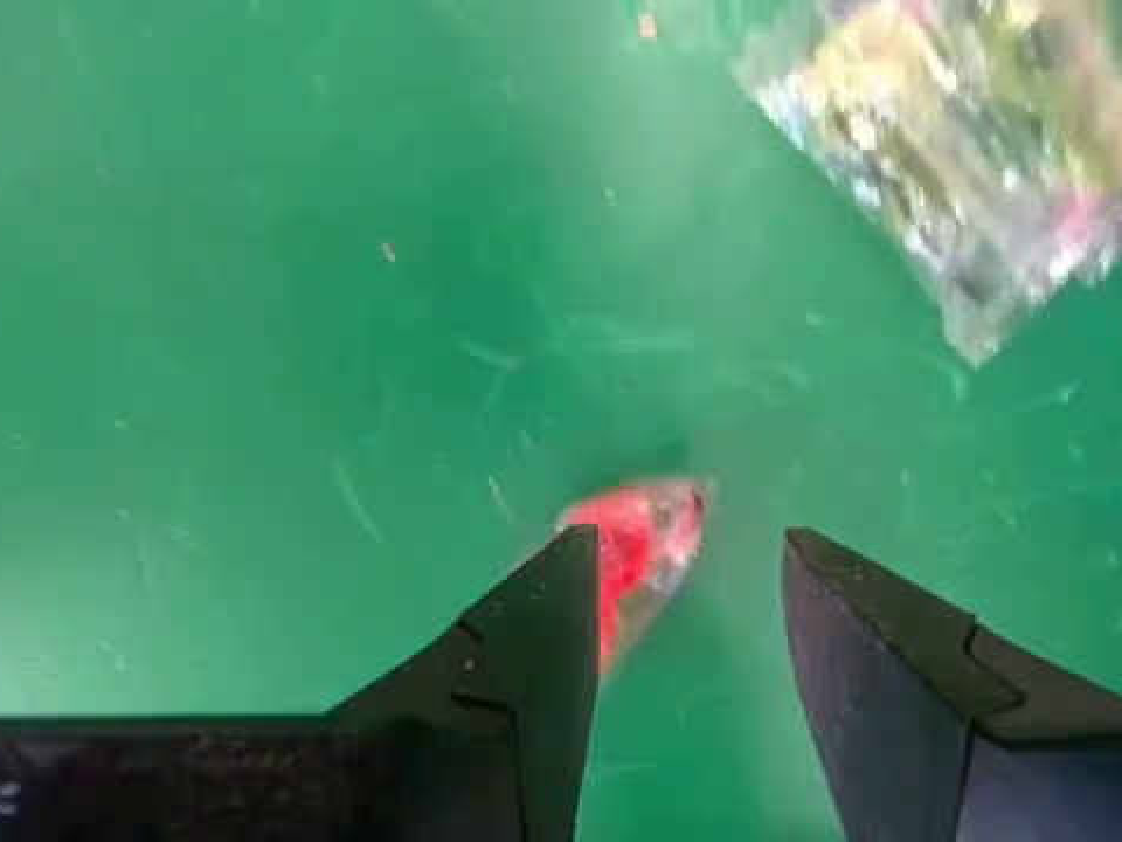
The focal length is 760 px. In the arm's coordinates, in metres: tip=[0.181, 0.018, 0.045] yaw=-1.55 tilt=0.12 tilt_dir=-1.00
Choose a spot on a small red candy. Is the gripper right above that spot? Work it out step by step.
Small red candy: at (632, 543)
Going straight down, the gripper lands at: (649, 447)
Error right in the picture ≈ -0.004 m
Error up in the picture ≈ -0.015 m
Picture right, in the arm's axes = (cos(yaw), sin(yaw)) = (cos(-1.55), sin(-1.55)) = (0.021, -1.000)
Picture up, in the arm's axes = (-sin(yaw), cos(yaw)) = (1.000, 0.021)
Move = error right · picture right + error up · picture up = -0.004 · (0.021, -1.000) + (-0.015) · (1.000, 0.021) = (-0.015, 0.004) m
Target = tip + move = (0.181, 0.018) + (-0.015, 0.004) = (0.166, 0.022) m
Distance to move = √((-0.015)² + 0.004²) = 0.016 m
Lined up (within 0.02 m)? 0.016 < 0.02, so yes
